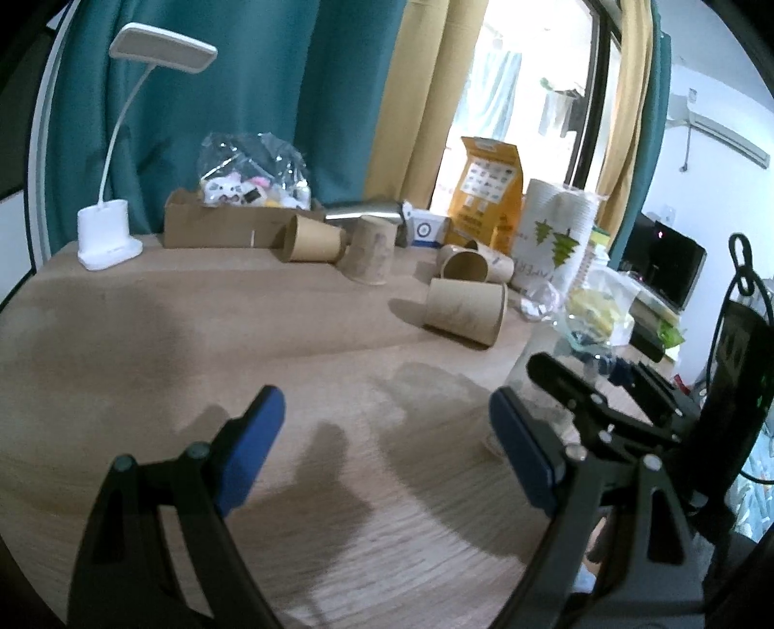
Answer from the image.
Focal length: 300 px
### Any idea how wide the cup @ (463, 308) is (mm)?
~62 mm

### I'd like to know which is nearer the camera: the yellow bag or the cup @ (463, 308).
the cup

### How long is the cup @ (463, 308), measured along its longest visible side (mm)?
~88 mm

